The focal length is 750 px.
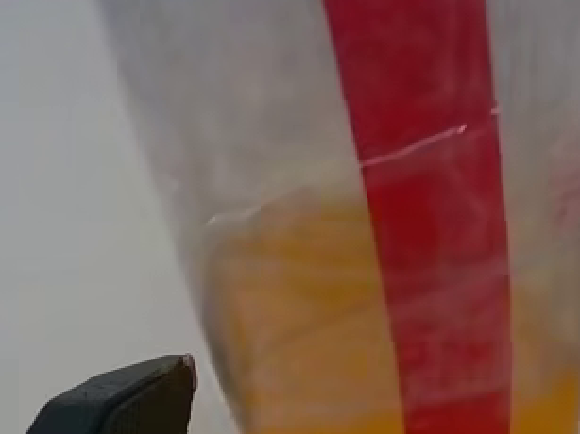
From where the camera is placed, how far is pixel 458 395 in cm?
8.1

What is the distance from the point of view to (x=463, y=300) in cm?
7.7

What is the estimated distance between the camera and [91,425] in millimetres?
74

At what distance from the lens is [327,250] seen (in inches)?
2.93

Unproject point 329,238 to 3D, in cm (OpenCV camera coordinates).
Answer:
(0.4, 0.2, 7.4)

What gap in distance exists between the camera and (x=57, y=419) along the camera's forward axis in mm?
77

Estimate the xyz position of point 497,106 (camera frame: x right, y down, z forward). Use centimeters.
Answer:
(1.9, -1.0, 6.8)

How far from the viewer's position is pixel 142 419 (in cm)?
8.4

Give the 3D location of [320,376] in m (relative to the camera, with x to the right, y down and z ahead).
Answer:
(0.004, 0.018, 0.083)

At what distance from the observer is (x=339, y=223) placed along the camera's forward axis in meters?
0.07

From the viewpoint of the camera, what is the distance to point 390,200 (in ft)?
0.23

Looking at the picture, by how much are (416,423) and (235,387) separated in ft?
0.07

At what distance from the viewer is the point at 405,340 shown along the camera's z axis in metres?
0.08
